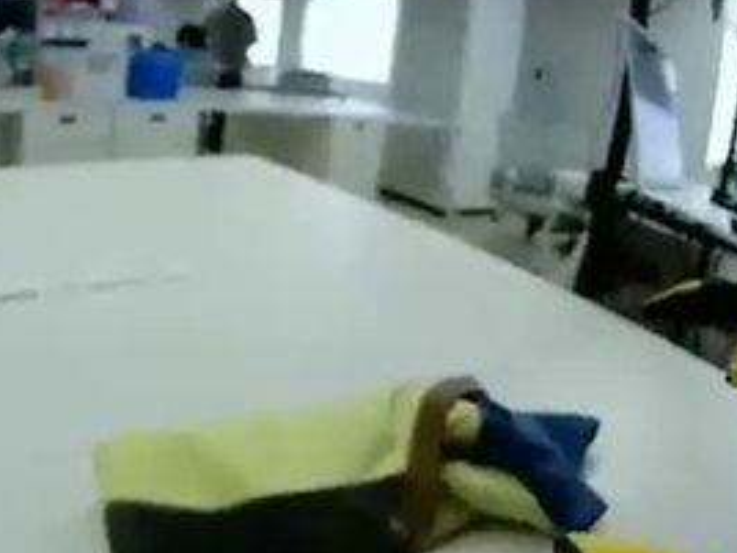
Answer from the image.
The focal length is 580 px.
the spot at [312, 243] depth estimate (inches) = 30
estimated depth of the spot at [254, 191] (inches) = 39
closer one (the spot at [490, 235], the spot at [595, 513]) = spot at [595, 513]
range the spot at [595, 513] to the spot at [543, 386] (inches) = 7
